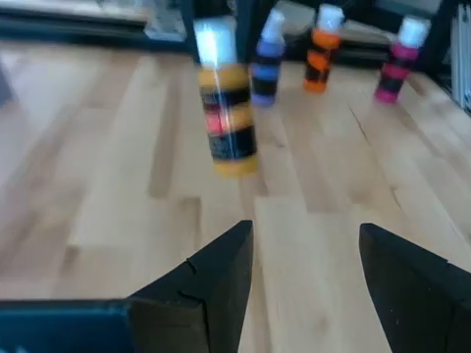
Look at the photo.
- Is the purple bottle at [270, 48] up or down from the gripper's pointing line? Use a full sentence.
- To aim directly at the purple bottle at [270, 48], the end effector must shift, in its own frame, up.
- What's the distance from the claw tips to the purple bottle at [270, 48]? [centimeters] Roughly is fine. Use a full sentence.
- From the fingertips, the distance to the purple bottle at [270, 48] comes to 28 cm.
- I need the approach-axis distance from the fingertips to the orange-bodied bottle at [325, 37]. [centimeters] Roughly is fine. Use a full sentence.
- The along-axis distance from the fingertips to the orange-bodied bottle at [325, 37] works out to 32 cm.
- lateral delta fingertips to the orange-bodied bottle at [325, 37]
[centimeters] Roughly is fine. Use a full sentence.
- Taken left-right from the claw, the orange-bodied bottle at [325, 37] is located 4 cm to the right.
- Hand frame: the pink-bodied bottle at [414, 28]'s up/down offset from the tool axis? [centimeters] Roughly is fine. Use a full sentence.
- To bring the jaws onto the pink-bodied bottle at [414, 28] vertically in the wrist view, the gripper should travel 10 cm up.
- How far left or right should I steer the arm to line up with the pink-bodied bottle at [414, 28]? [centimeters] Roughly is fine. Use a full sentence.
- Laterally, the pink-bodied bottle at [414, 28] lies away from the gripper tips by 15 cm to the right.
